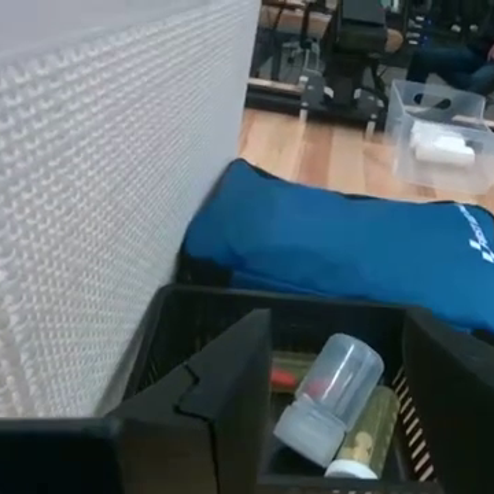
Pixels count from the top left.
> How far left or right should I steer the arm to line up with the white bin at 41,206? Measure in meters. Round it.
0.08 meters to the left
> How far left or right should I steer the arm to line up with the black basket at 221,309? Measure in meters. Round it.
0.06 meters to the left
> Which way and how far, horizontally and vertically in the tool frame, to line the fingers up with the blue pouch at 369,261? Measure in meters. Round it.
0.03 meters to the right and 0.05 meters down
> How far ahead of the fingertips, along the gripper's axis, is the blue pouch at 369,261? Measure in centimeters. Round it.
16 centimeters
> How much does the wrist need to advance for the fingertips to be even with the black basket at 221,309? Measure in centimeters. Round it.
13 centimeters
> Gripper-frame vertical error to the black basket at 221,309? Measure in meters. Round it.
0.06 meters down
